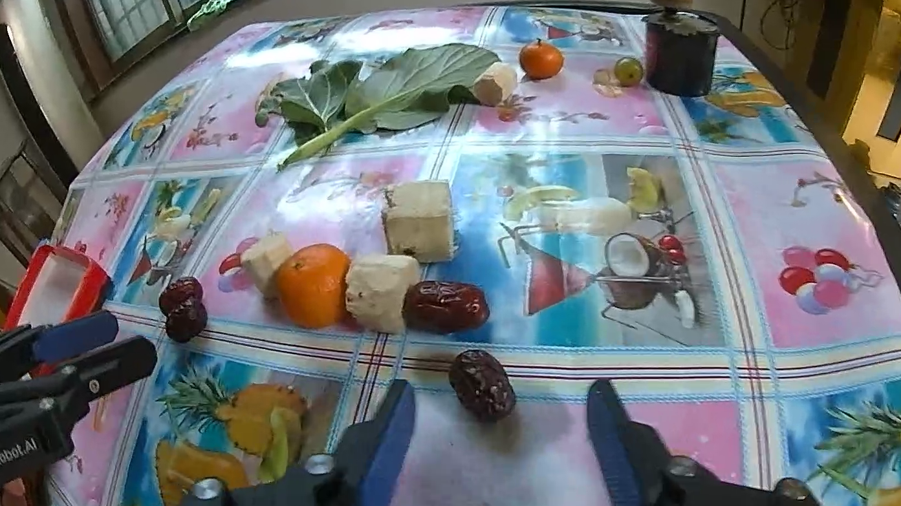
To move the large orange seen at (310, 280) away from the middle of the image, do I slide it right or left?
left
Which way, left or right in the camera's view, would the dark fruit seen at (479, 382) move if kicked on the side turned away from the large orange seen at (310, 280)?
left
